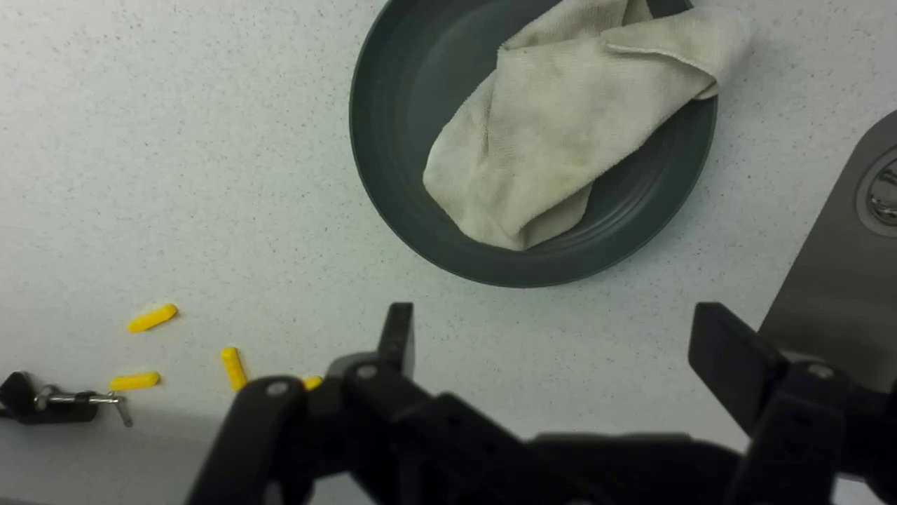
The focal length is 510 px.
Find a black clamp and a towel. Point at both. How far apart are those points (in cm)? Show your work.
Black clamp: pixel (64, 402), depth ≈ 56.1 cm
Towel: pixel (560, 126), depth ≈ 37.4 cm
Difference across the image ≈ 56.3 cm
Depth difference = 56.1 - 37.4 = 18.7 cm
Distance = √(difference across the image² + depth difference²) = √(56.3² + 18.7²) = 59.3 cm
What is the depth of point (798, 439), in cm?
8.7
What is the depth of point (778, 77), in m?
0.36
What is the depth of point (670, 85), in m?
0.34
